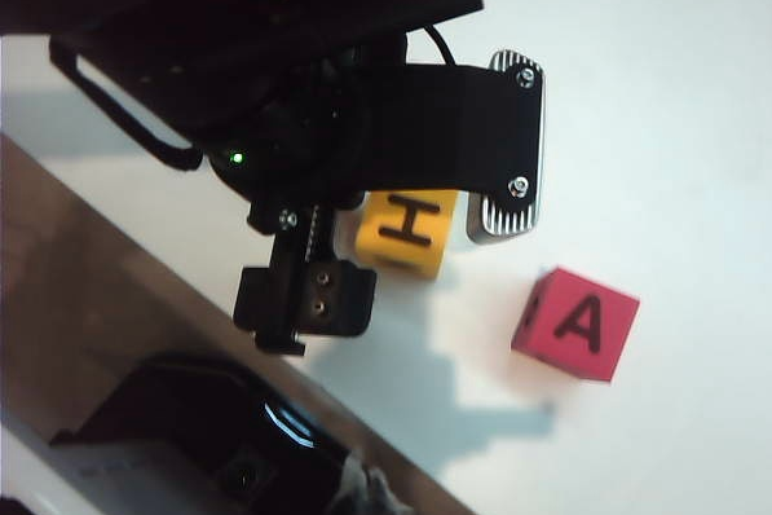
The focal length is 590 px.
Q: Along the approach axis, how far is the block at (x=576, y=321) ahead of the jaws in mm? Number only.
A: 202
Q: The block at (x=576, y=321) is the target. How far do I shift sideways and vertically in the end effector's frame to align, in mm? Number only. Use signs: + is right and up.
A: (+91, -119)
